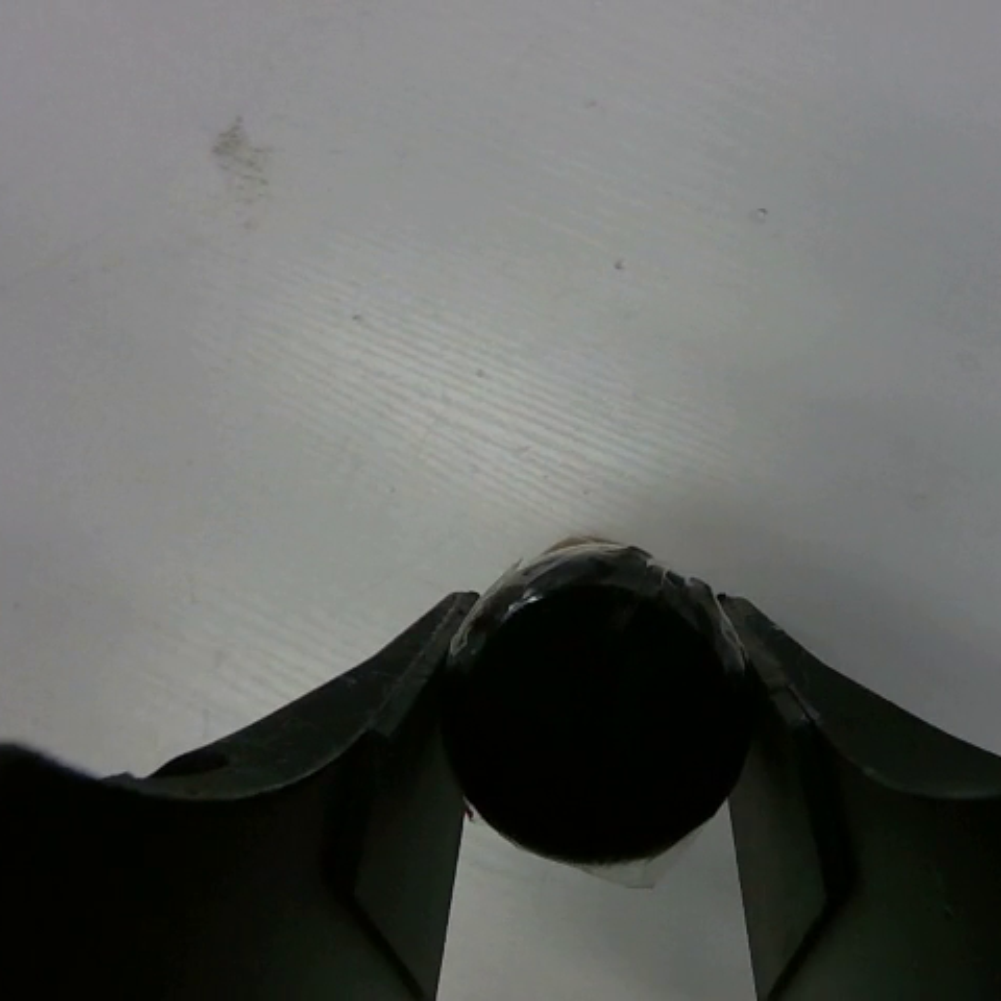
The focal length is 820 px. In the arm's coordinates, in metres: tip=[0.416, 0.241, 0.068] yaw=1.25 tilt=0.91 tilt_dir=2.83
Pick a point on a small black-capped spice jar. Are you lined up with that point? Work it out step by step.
Small black-capped spice jar: at (597, 710)
Where the gripper would land if lowered straight down: (595, 612)
Offset right in the image ≈ 0.002 m
Offset up in the image ≈ -0.008 m
Image right, in the arm's axes = (cos(yaw), sin(yaw)) = (cos(1.25), sin(1.25)) = (0.315, 0.949)
Image up, in the arm's axes = (-sin(yaw), cos(yaw)) = (-0.949, 0.315)
Move = offset right × image right + offset up × image up = 0.002 × (0.315, 0.949) + (-0.008) × (-0.949, 0.315) = (0.008, -0.001) m
New position = tip + move = (0.416, 0.241) + (0.008, -0.001) = (0.424, 0.240) m
Distance to move = √(0.008² + (-0.001)²) = 0.008 m
Lined up (within 0.02 m)? 0.008 < 0.02, so yes
